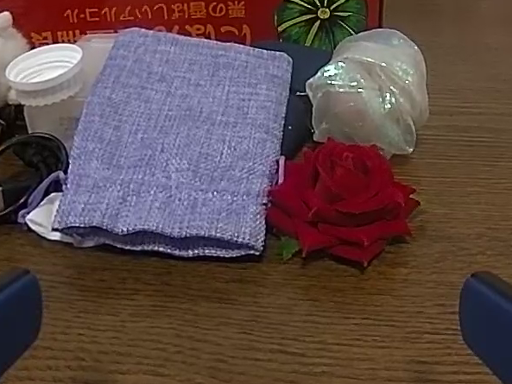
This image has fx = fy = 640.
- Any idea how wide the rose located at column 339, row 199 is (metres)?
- ~0.050 m.
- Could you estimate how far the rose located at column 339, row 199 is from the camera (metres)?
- ~0.250 m.
